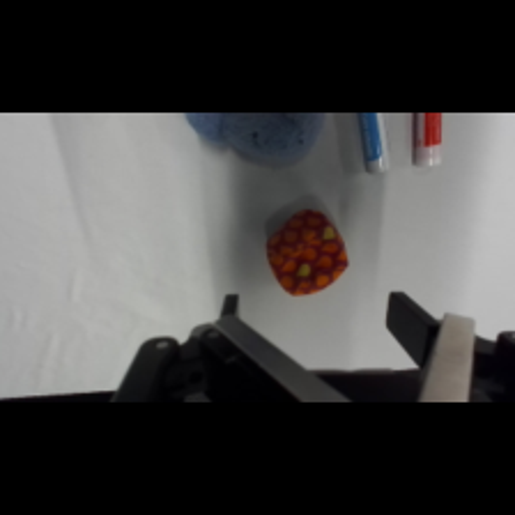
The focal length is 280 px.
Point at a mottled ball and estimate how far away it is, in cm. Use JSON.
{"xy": [306, 251], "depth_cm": 21.8}
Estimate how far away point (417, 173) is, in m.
0.245
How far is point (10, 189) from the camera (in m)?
0.249
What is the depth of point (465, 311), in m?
0.291
